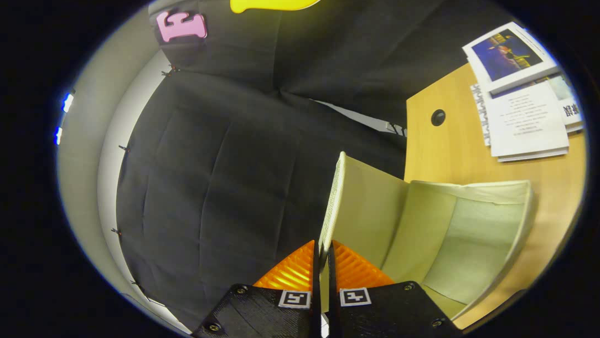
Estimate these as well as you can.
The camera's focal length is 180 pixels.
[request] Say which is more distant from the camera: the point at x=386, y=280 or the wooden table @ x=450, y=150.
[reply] wooden table @ x=450, y=150
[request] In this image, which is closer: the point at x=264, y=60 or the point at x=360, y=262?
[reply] point at x=360, y=262
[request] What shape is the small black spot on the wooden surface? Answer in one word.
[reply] Round
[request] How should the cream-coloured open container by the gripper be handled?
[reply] Grip one wall gently, without crushing it.
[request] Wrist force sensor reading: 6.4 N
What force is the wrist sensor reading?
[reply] 6.4 N
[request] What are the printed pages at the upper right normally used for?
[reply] They are normally used for reading information.
